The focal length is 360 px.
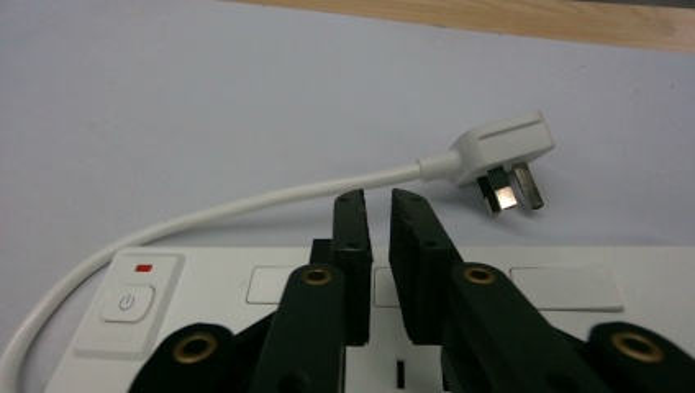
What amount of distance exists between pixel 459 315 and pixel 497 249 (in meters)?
0.063

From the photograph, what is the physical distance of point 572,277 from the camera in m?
0.111

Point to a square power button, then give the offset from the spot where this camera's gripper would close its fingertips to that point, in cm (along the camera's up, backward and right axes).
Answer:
[127, 302], offset (-3.1, -1.4, -8.7)

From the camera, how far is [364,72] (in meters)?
0.232

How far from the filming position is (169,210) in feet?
0.608

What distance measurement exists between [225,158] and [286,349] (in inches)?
6.61

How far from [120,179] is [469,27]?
0.275 m

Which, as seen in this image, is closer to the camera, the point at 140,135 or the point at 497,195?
the point at 497,195

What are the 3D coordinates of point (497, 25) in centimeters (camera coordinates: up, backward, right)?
(13.6, -28.1, 12.0)

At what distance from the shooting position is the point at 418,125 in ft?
0.643

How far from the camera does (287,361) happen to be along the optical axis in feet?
0.166

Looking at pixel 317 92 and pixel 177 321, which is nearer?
pixel 177 321

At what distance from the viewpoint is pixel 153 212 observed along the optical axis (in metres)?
0.186

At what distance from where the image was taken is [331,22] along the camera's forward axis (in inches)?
10.91

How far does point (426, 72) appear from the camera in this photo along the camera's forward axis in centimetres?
22.3

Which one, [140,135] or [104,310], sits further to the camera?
[140,135]

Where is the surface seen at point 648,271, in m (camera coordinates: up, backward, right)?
(-0.023, -0.110, 0.094)

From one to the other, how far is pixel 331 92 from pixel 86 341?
0.572 ft

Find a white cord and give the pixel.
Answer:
(246, 210)
